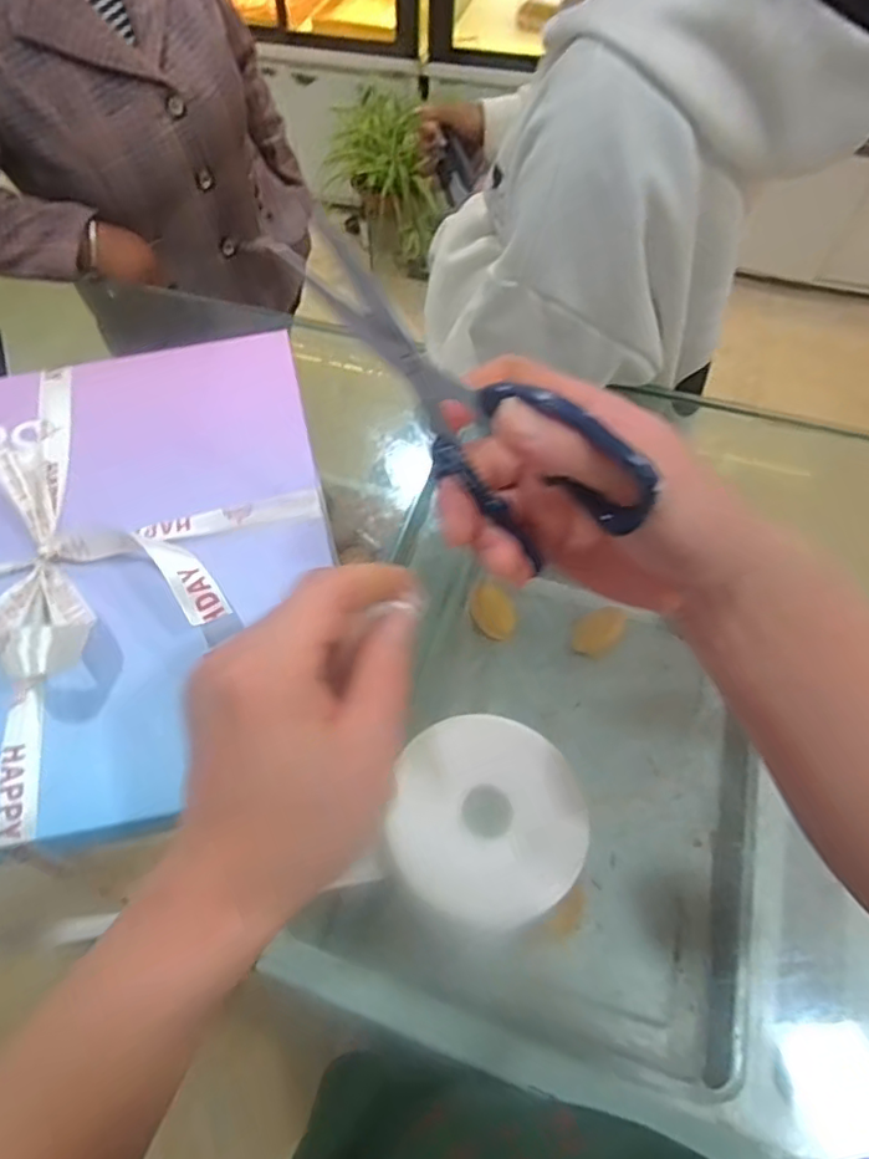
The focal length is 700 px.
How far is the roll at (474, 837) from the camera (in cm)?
52.2
